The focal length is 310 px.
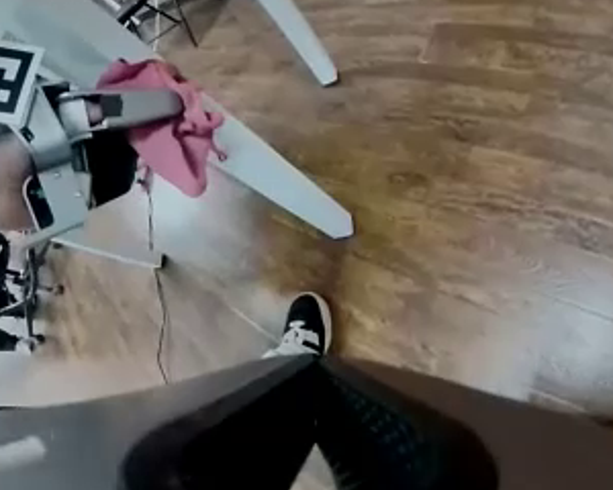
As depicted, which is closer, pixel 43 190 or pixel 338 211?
pixel 43 190

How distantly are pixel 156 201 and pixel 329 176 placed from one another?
32.31 inches

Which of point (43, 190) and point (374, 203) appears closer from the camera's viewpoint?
point (43, 190)

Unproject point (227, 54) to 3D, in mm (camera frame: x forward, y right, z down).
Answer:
(1253, -379, -880)

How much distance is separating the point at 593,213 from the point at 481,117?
324 mm

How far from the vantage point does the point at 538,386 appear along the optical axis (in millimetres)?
456

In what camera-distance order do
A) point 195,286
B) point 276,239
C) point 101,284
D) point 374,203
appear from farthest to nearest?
1. point 101,284
2. point 195,286
3. point 276,239
4. point 374,203

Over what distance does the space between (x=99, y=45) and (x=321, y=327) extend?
615mm

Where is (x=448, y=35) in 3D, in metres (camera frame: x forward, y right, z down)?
(0.694, 0.398, -0.582)

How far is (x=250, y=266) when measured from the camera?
0.871 metres

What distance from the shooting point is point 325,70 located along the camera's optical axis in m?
0.820

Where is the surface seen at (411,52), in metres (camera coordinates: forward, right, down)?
(0.746, 0.299, -0.548)

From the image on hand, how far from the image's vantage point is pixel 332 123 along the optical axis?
835 mm

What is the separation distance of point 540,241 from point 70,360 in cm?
199.7

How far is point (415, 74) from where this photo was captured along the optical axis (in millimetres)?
726

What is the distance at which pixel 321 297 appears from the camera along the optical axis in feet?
2.401

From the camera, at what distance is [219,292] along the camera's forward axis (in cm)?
91.3

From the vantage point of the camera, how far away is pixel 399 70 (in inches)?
29.70

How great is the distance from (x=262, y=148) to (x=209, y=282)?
0.617 m

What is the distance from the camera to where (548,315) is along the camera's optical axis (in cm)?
47.3

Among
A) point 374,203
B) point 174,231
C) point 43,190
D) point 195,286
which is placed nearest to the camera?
point 43,190

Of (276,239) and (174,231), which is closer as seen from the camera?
(276,239)

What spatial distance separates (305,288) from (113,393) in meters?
0.998
